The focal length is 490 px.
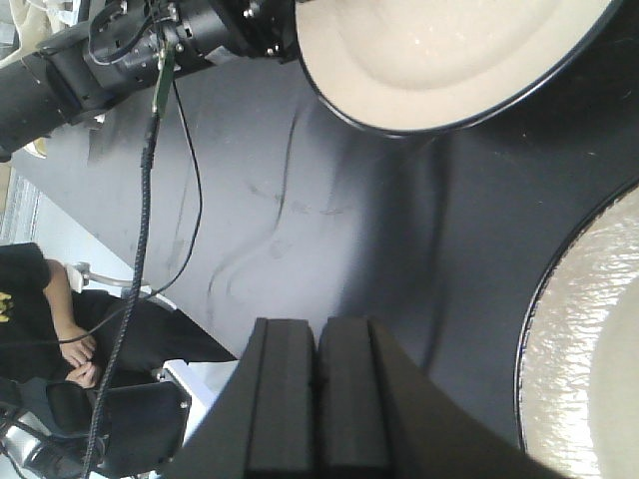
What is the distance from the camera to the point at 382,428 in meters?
0.079

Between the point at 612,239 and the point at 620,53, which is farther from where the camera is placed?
the point at 620,53

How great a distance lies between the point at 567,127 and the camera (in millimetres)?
273

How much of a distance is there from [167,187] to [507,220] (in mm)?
476

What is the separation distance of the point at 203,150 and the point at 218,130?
0.036 meters

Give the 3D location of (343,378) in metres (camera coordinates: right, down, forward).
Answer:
(0.005, 0.029, 0.091)

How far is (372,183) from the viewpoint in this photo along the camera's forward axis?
1.237ft

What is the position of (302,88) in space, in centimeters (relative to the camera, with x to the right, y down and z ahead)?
(-1.6, -12.5, 45.7)

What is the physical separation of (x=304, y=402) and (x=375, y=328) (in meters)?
0.028

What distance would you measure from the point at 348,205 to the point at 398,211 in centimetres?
5.1

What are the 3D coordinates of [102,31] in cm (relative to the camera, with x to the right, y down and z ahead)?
(-16.3, -14.5, 37.5)

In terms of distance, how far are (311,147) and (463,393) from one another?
9.38 inches

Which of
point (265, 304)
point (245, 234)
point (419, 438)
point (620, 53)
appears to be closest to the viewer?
point (419, 438)

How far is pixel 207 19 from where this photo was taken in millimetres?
340

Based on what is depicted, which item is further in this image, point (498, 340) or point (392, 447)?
point (498, 340)

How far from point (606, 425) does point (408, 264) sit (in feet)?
0.514

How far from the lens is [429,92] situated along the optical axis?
0.919 feet

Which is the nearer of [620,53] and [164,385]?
[620,53]

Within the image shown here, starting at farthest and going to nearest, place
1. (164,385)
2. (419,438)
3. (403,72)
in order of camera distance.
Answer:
(164,385) > (403,72) > (419,438)

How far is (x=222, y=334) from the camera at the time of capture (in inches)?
20.07

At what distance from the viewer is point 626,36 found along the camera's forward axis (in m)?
0.257

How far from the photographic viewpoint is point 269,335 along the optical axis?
0.339ft

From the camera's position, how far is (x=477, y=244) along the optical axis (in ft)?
0.999
